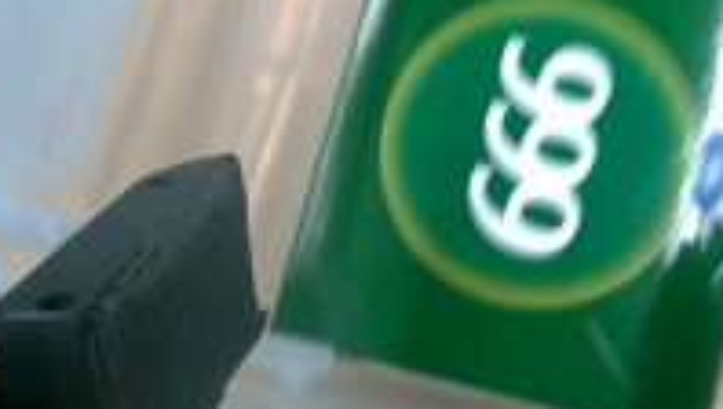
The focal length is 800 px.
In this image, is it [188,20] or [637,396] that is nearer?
[637,396]

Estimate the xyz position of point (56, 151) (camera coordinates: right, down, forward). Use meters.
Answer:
(-0.086, -0.015, 0.246)

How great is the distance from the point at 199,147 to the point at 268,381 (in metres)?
0.069

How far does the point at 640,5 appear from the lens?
0.136 metres

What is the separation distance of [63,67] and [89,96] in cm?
1.3

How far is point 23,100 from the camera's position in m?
0.252

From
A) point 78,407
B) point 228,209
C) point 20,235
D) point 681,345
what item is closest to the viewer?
point 78,407

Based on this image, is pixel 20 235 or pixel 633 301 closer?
pixel 633 301

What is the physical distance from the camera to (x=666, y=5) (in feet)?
0.444

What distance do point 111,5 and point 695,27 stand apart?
179 mm

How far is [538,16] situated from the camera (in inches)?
5.50

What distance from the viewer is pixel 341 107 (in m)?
0.146

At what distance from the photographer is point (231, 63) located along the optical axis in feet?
0.787

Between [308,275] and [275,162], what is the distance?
9.3cm

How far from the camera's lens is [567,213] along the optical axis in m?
0.133

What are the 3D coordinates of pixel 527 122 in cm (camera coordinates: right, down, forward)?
(2.9, -1.4, 13.7)

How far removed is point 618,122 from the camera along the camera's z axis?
0.134 metres

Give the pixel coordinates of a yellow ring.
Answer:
(545, 169)
